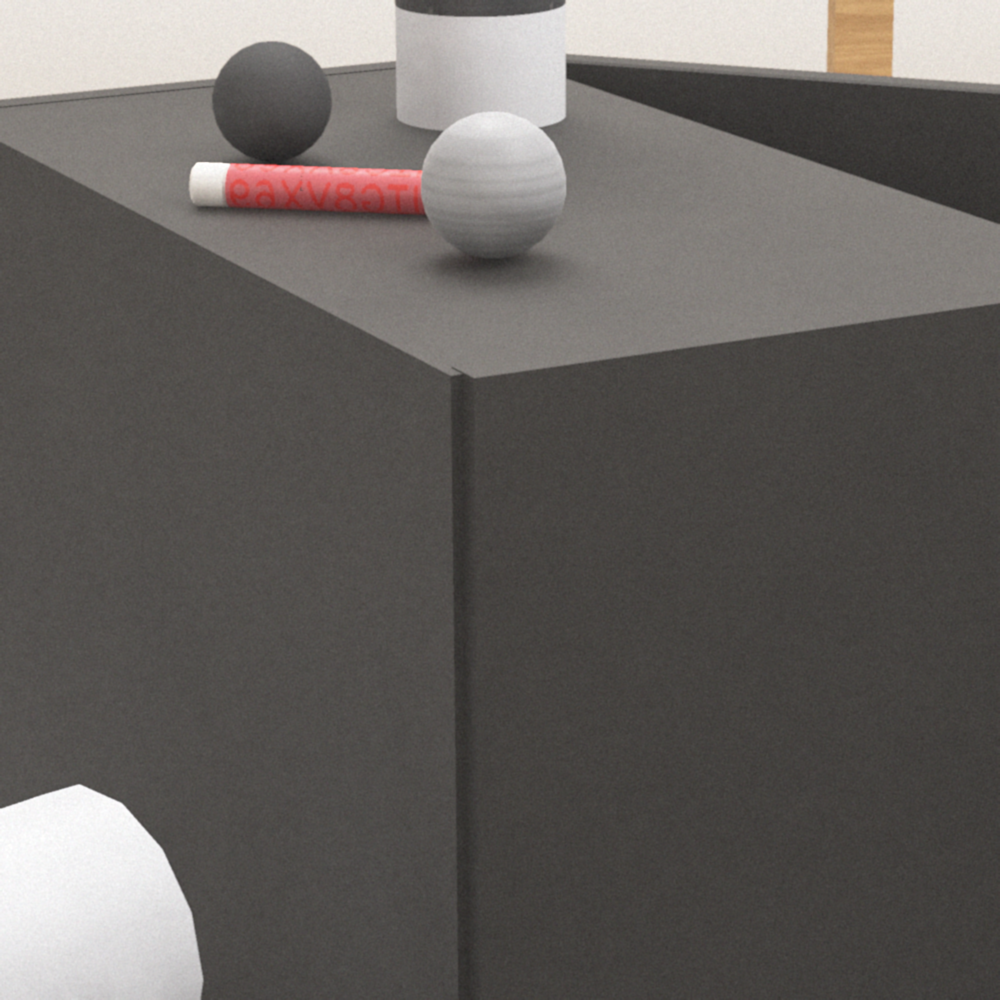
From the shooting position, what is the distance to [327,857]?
1030mm

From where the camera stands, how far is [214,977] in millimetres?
1132

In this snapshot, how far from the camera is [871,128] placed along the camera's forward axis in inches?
51.26

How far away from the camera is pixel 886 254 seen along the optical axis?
103.3 centimetres

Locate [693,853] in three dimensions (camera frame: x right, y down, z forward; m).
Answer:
(0.054, 0.099, 0.976)

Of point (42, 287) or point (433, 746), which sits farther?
point (42, 287)

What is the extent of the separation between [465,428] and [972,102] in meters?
0.433

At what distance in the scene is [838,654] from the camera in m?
0.981

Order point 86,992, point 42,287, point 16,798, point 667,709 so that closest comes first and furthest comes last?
1. point 86,992
2. point 667,709
3. point 42,287
4. point 16,798

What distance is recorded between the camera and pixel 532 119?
1217mm

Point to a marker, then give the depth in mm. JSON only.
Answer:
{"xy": [307, 188], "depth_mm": 1088}

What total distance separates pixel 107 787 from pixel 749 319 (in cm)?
34.7

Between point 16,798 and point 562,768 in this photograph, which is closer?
point 562,768

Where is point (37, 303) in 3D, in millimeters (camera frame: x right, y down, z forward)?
(-158, -67, 1193)

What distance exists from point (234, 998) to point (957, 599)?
28.0cm

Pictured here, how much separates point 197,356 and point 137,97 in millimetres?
240

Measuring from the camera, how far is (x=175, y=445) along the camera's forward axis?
109.4cm

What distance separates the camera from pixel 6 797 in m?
1.305
